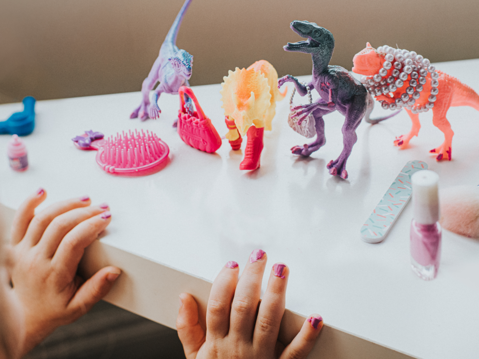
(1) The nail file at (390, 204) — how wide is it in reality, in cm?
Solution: 1.7 centimeters
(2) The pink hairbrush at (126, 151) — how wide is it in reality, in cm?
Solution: 3.7 centimeters
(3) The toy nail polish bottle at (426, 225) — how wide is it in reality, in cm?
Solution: 1.7 centimeters
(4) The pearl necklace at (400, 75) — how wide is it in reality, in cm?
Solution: 5.6 centimeters
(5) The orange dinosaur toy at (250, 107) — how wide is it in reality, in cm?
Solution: 4.2 centimeters
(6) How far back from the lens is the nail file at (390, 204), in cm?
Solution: 49.6 centimeters
